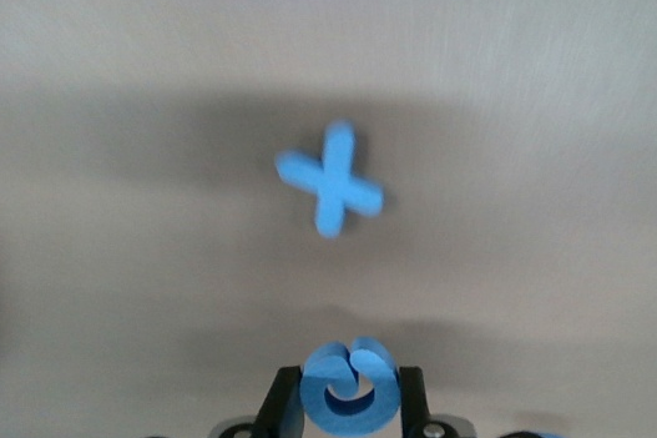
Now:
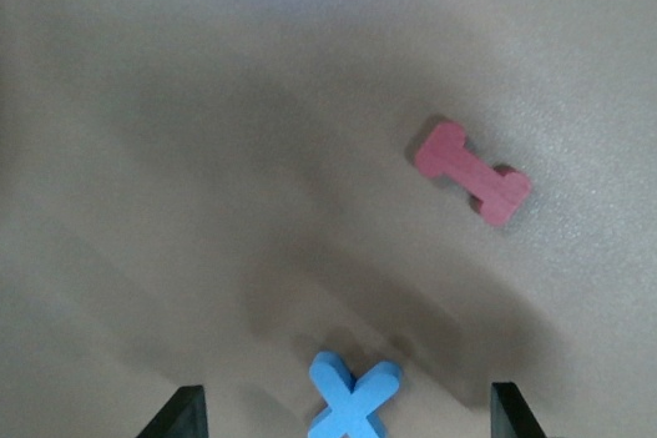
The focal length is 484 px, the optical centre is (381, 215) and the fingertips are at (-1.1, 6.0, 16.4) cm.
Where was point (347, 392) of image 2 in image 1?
[321, 173]
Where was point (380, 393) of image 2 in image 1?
[343, 150]
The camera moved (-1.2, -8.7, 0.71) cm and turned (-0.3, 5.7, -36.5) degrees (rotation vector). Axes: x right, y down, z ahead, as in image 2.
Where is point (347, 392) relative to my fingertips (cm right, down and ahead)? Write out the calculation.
In image 1: (321, 173)
Lens distortion: small
With the camera's turn undone = (321, 173) rotated by (0.3, -5.7, 36.5) degrees = (313, 127)
Disparity in y = 127 − 392 = -265 px
Pixels from centre = 127 − 215 = -88 px
Depth = (focal length × move down − pixels from centre × move ahead) / disparity = (484 × (-8.7) − (-88) × 0.71) / (-265) = (-4210.8 − (-62.48)) / (-265) = -4148.32 / (-265) = 15.7 cm
Right of the camera = (x − centre x) × depth / focal length = (347 − 381) × 15.7 / 484 = -1.1 cm
Down from the camera = (y − centre y) × depth / focal length = (392 − 215) × 15.7 / 484 = 5.7 cm
Offset = (right, down, depth) − fingertips = (-1.1, 5.7, 15.7) − (-1.1, 6.0, 16.4) = (0.0, -0.3, -0.7) cm
Is that point where the fingertips would close? yes
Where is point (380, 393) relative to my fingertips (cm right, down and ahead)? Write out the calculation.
In image 1: (343, 150)
Lens distortion: small
With the camera's turn undone = (343, 150) rotated by (0.3, -5.7, 36.5) degrees = (345, 122)
Disparity in y = 122 − 393 = -271 px
Pixels from centre = 122 − 215 = -93 px
Depth = (focal length × move down − pixels from centre × move ahead) / disparity = (484 × (-8.7) − (-93) × 0.71) / (-271) = (-4210.8 − (-66.03)) / (-271) = -4144.77 / (-271) = 15.3 cm
Right of the camera = (x − centre x) × depth / focal length = (380 − 381) × 15.3 / 484 = 0.0 cm
Down from the camera = (y − centre y) × depth / focal length = (393 − 215) × 15.3 / 484 = 5.6 cm
Offset = (right, down, depth) − fingertips = (0.0, 5.6, 15.3) − (-1.1, 6.0, 16.4) = (1.1, -0.4, -1.1) cm
Is that point where the fingertips would close? yes
